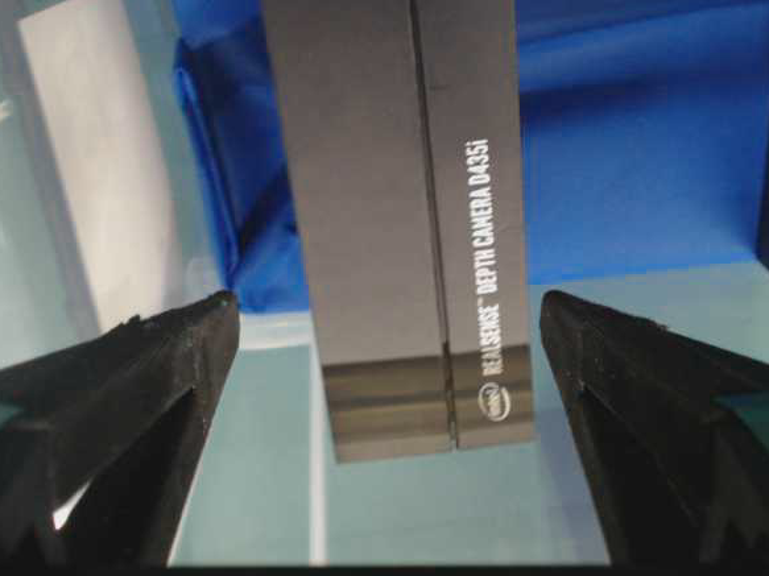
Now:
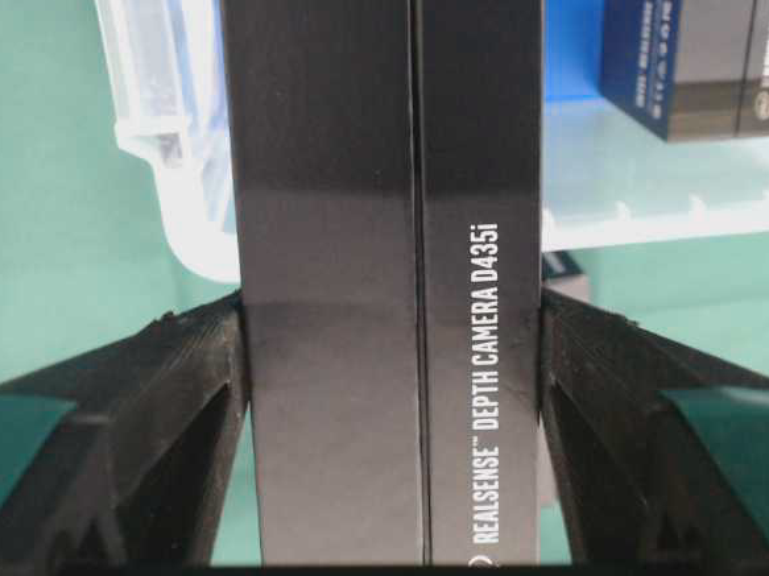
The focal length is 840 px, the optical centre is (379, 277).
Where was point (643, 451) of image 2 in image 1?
on the gripper
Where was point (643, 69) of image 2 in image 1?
out of view
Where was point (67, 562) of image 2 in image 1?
on the gripper
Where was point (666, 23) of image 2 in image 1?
out of view
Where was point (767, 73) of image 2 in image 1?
out of view
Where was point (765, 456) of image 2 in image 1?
on the gripper
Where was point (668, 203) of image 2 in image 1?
out of view
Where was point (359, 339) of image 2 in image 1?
out of view
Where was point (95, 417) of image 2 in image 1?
on the gripper
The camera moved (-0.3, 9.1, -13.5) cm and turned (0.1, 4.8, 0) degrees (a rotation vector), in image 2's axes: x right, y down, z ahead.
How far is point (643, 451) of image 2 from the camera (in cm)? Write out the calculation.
Match in image 1: it moves with the camera, so can't triangulate
Estimated depth ≈ 10.2 cm
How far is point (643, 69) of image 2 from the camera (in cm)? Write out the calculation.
Match in image 1: out of view, so can't triangulate
Estimated depth ≈ 38.7 cm
